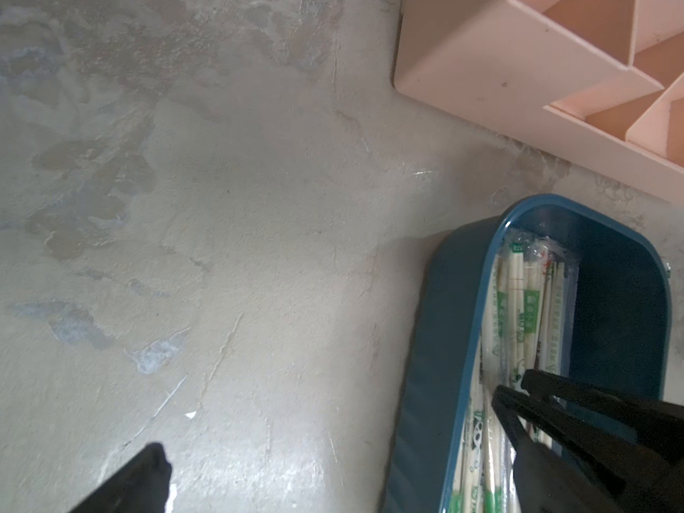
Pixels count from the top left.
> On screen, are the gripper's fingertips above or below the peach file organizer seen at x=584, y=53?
below
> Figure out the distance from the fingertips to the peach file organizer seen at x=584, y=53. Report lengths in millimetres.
187 mm
